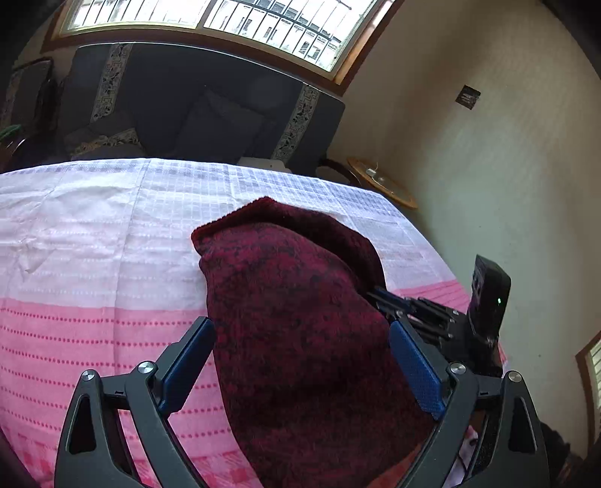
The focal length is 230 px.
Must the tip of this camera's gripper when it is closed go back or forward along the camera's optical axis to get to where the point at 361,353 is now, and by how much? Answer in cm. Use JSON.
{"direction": "forward", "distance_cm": 2.3}

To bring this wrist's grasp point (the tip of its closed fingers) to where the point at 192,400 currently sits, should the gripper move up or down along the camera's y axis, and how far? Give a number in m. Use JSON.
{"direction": "down", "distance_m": 0.086}

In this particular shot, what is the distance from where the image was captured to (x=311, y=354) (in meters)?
0.148

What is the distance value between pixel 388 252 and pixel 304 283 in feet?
1.112

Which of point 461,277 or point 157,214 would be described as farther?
point 461,277

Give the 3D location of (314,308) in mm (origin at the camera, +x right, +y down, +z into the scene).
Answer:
(10, 39, 166)

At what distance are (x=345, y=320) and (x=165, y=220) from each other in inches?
9.47

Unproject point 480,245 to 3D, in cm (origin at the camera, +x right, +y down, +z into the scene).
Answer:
(120.8, -5.9, 121.7)

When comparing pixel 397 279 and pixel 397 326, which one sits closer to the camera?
pixel 397 326

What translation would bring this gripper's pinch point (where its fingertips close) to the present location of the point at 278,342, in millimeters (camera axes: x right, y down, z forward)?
(-15, 26, 20)

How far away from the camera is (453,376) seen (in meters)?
0.062

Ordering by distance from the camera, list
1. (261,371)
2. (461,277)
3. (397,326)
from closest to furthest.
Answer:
(397,326) → (261,371) → (461,277)

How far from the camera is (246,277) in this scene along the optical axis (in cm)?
17.5

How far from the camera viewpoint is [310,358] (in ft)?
0.480

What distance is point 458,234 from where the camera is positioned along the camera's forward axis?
1.353m

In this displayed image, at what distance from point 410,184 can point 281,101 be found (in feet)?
3.868

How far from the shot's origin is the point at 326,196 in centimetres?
51.4

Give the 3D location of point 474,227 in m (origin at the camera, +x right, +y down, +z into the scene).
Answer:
(1.184, -0.186, 1.250)

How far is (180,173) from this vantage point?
331 millimetres

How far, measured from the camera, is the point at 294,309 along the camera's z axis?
0.164 m

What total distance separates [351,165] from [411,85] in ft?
3.411

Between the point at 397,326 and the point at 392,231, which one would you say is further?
the point at 392,231

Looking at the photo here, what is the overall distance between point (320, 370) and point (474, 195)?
1.682m

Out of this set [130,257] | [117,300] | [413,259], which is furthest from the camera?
[413,259]

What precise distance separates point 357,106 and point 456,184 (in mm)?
909

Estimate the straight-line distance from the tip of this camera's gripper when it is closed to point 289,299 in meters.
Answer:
0.037

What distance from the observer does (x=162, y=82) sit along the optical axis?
0.678 meters
